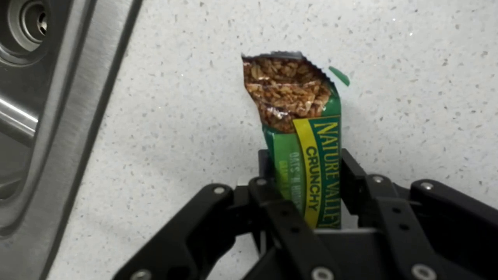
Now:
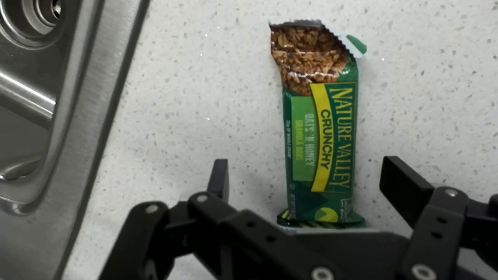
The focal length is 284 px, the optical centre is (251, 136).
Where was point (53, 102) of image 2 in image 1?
[35, 120]
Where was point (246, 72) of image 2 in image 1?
[228, 102]
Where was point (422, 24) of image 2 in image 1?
[395, 62]
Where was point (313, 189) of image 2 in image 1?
hidden
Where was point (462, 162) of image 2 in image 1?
hidden
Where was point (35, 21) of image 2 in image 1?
[21, 37]
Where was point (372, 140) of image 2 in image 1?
hidden
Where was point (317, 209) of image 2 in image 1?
hidden
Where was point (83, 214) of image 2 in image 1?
[62, 239]
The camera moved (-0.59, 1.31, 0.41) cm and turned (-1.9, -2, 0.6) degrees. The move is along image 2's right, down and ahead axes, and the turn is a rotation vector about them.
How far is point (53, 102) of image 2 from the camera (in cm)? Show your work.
Same point in image 1: (35, 120)
Lens distortion: small
Without the rotation = (35, 120) rotated by (1.9, 2, -0.6) degrees = (50, 113)
Shift in y = 113 − 102 = 11 px
Pixels from centre = 113 − 136 = -23 px
Depth = (focal length × move down − pixels from centre × move ahead) ÷ shift = (284 × 1.31 − (-23) × 0.41) ÷ 11 = (372.04 − (-9.43)) ÷ 11 = 381.47 ÷ 11 = 34.7 cm
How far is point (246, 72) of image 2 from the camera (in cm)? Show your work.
Same point in image 1: (228, 102)
Lens distortion: small
Without the rotation = (228, 102) rotated by (1.9, 2, -0.6) degrees = (237, 93)
Shift in y = 93 − 72 = 21 px
Pixels from centre = 93 − 136 = -43 px
Depth = (focal length × move down − pixels from centre × move ahead) ÷ shift = (284 × 1.31 − (-43) × 0.41) ÷ 21 = (372.04 − (-17.63)) ÷ 21 = 389.67 ÷ 21 = 18.6 cm
